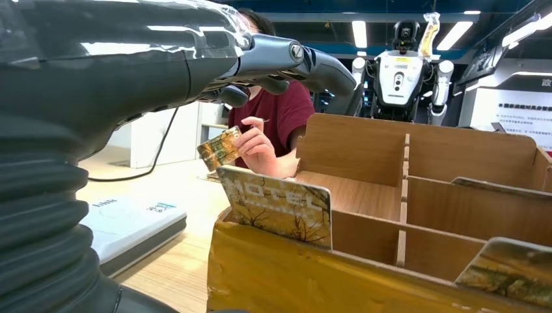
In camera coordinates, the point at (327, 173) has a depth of 29.0 cm.
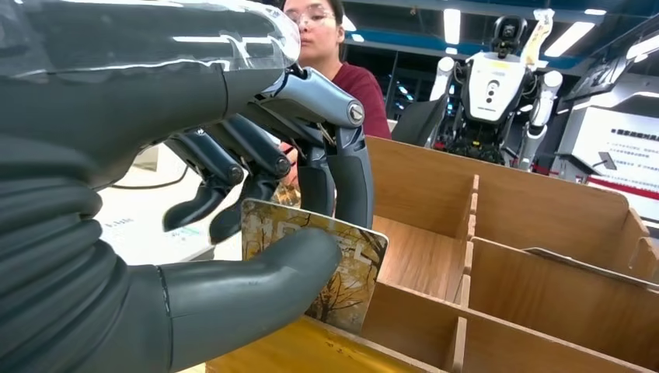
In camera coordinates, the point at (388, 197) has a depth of 28.5 cm.
